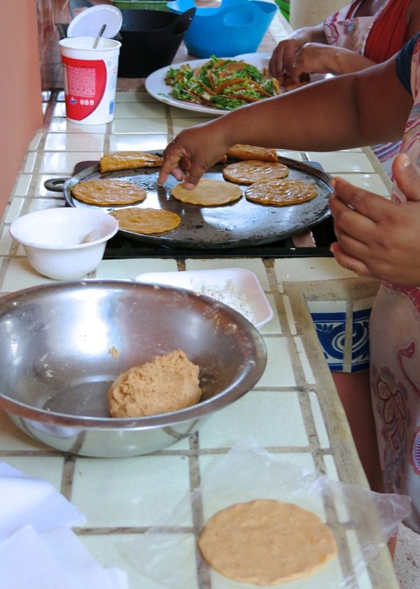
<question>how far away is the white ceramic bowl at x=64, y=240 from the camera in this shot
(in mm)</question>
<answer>1616 millimetres.</answer>
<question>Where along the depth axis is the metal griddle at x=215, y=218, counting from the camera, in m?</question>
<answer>1.805 metres.</answer>
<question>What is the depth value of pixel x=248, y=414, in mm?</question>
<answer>1320 millimetres.</answer>
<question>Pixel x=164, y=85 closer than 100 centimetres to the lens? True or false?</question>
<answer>False.</answer>
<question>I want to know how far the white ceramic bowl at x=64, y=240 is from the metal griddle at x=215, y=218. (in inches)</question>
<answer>12.1 inches.</answer>
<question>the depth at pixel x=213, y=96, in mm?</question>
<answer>2327 millimetres.</answer>
